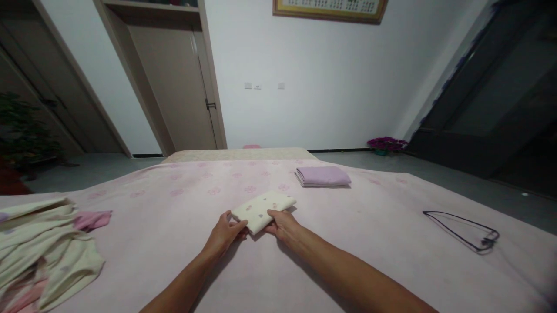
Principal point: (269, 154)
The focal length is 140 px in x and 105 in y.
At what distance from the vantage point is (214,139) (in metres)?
2.14

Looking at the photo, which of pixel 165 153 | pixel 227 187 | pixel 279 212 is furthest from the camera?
pixel 165 153

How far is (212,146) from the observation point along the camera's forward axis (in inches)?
86.32

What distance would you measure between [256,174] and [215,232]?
0.39m

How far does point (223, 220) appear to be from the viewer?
14.55 inches

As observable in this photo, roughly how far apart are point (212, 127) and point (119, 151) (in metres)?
1.38

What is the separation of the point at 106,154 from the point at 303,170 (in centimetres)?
272.1

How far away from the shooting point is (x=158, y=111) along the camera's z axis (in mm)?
1830

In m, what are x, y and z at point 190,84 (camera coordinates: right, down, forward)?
(-0.959, -1.137, 1.655)

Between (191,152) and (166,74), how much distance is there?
1442mm

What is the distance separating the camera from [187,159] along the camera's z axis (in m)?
0.89

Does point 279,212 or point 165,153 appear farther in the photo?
point 165,153

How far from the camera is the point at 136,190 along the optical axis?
1.897 feet

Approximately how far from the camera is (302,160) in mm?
888

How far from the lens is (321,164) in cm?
85.5

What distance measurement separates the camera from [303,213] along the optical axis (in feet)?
1.49

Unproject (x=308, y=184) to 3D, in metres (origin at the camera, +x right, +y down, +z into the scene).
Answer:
(0.171, 0.172, 0.590)

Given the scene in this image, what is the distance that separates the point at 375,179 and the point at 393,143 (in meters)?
2.12

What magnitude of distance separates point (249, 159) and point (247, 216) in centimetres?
52.4

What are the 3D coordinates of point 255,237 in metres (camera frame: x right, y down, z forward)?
(-0.039, 0.301, 0.374)

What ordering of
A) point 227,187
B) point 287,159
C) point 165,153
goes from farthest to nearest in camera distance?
1. point 165,153
2. point 287,159
3. point 227,187

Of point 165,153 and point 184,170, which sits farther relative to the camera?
point 165,153

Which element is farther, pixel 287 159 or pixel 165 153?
pixel 165 153
